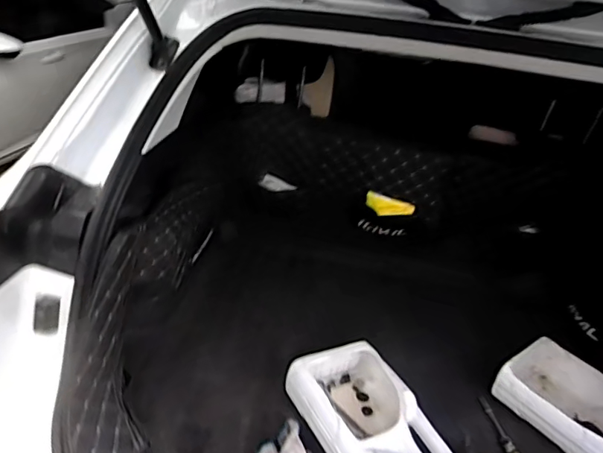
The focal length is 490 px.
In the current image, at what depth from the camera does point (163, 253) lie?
114.5 centimetres

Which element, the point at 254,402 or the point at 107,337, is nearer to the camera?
the point at 107,337

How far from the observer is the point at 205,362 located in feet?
3.80

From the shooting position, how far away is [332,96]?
1368mm

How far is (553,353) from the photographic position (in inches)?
49.91

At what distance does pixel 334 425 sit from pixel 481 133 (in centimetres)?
85.9

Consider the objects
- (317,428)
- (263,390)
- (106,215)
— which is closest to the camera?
(106,215)

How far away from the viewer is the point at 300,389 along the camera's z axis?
1010 mm

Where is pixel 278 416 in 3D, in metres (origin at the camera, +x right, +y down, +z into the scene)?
(-0.054, 0.381, 1.052)

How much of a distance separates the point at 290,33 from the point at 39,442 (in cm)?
81.1

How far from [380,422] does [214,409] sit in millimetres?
342

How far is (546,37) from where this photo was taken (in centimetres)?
89.4

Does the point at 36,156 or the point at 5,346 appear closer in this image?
the point at 36,156

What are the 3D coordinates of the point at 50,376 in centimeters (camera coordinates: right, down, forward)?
(-41.5, 24.4, 81.1)

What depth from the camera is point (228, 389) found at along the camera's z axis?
111.3 centimetres

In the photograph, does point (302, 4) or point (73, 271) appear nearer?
point (73, 271)

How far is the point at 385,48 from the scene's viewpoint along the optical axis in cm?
93.8

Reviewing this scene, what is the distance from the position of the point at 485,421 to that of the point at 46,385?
35.09 inches

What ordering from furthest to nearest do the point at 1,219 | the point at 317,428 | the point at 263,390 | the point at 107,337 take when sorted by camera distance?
the point at 263,390 → the point at 317,428 → the point at 107,337 → the point at 1,219

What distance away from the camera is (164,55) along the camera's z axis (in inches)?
35.02

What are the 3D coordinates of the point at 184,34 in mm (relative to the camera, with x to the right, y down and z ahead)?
(-236, -384, 937)

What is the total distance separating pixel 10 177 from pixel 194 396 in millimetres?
605

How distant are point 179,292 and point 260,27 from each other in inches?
26.66
